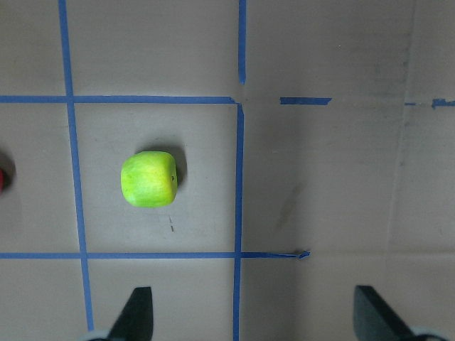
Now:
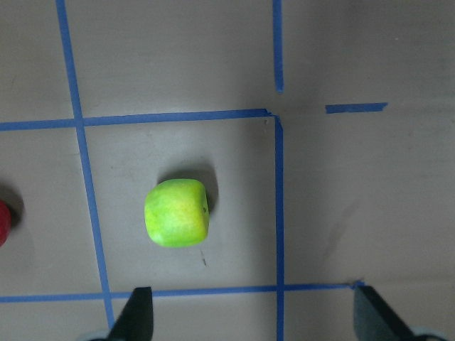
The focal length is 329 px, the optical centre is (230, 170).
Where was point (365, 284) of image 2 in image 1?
[311, 254]
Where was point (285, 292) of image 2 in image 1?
[242, 259]
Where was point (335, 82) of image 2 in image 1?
[288, 78]
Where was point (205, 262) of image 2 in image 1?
[173, 229]
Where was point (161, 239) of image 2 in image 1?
[133, 199]
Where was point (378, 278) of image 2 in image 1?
[322, 251]
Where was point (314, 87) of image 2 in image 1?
[271, 81]
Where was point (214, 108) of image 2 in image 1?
[186, 93]
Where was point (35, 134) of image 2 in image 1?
[30, 107]
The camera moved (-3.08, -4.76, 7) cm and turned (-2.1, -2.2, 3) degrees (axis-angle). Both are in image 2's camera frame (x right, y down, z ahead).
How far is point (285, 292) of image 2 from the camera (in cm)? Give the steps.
In image 1: (242, 259)
Lens distortion: small
Corrected for the turn = (242, 259) rotated by (2.1, 2.2, -3) degrees = (259, 245)
Shift in y = 245 − 292 = -47 px
Pixels from centre = 245 − 170 = 75 px
Depth = (focal length × move down − pixels from centre × move ahead) / shift = (329 × (-4.76) − 75 × 7) / (-47) = (-1566.04 − 525) / (-47) = -2091.04 / (-47) = 44.5 cm
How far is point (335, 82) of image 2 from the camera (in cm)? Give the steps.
In image 1: (288, 78)
Lens distortion: small
Corrected for the turn = (288, 78) rotated by (2.1, 2.2, -3) degrees = (297, 61)
Shift in x = 297 − 335 = -38 px
Pixels from centre = 297 − 230 = 67 px
Depth = (focal length × move right − pixels from centre × move ahead) / shift = (329 × (-3.08) − 67 × 7) / (-38) = (-1013.32 − 469) / (-38) = -1482.32 / (-38) = 39.0 cm
